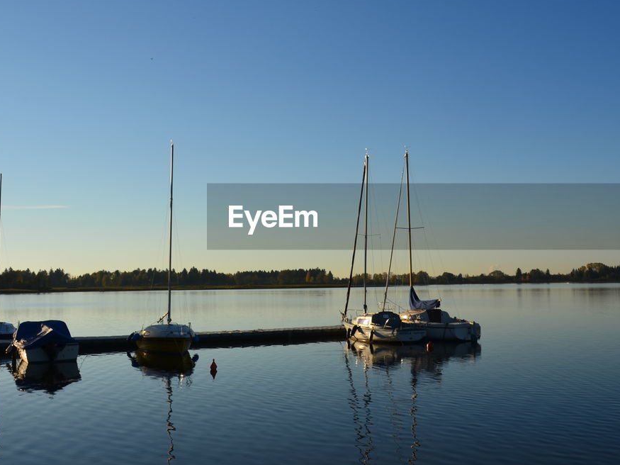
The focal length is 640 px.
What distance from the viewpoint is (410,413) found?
3211cm

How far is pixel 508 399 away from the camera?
1374 inches

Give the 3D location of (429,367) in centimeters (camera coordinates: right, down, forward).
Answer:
(918, 1041, 4930)

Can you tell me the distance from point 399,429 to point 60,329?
33775 mm

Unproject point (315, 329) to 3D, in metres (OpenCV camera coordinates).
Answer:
(0.70, 11.05, 73.05)

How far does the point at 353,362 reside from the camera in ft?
175

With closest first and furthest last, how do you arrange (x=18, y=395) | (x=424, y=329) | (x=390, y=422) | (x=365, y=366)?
(x=390, y=422) < (x=18, y=395) < (x=365, y=366) < (x=424, y=329)

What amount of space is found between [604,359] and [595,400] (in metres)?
18.4

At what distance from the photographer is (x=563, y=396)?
3518 cm

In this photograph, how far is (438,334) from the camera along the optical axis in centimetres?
6475

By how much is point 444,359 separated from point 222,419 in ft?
89.0

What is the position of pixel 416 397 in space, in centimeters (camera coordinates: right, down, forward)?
(612, 941, 3660)

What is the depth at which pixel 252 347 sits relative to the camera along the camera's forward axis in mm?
64432

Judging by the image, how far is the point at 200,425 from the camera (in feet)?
98.8

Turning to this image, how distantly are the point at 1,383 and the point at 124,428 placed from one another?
1838 cm

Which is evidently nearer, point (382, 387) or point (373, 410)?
point (373, 410)

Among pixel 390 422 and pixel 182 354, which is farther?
pixel 182 354

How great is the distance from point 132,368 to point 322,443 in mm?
28039

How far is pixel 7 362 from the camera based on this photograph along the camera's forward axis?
54549 mm

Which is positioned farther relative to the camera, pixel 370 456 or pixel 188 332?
pixel 188 332

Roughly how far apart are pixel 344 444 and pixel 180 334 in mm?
31920

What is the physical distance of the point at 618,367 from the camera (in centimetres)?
4578

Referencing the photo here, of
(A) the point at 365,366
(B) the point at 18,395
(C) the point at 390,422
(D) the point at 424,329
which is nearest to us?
(C) the point at 390,422
